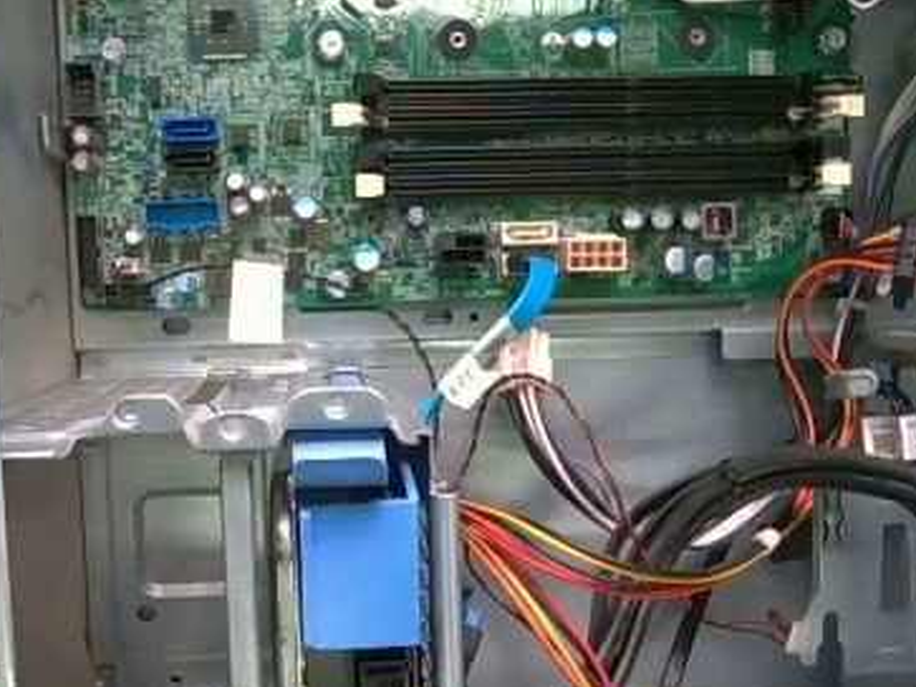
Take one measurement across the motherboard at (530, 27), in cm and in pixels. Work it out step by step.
Real size ≈ 24.6 cm
Endpoints: (63, 32), (848, 25)
Apparent size = √((848 − 63)² + (32 − 25)²) = 785 px
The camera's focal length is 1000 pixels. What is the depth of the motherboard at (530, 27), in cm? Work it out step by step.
Distance from the camera = focal length × real size ÷ apparent size = 1000 × 24.6 ÷ 785 = 31.3 cm
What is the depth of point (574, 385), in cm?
33.2
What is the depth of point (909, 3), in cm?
32.4
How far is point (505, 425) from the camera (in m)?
0.333
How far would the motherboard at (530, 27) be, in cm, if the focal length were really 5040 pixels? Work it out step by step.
Distance from the camera = focal length × real size ÷ apparent size = 5040 × 24.6 ÷ 785 = 157.9 cm
